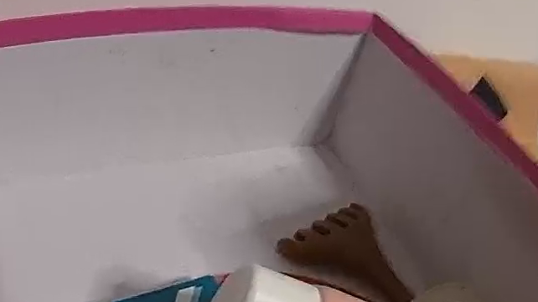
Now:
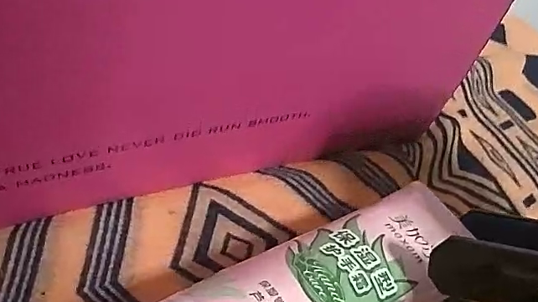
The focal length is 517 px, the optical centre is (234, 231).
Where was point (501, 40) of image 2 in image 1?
out of view
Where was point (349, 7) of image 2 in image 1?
out of view
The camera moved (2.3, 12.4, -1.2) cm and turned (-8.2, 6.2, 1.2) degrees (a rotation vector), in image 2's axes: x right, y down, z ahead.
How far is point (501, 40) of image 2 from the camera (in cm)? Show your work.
Match in image 1: out of view, so can't triangulate
Depth ~ 38.9 cm
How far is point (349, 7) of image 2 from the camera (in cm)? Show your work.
Match in image 1: out of view, so can't triangulate
Depth ~ 15.7 cm
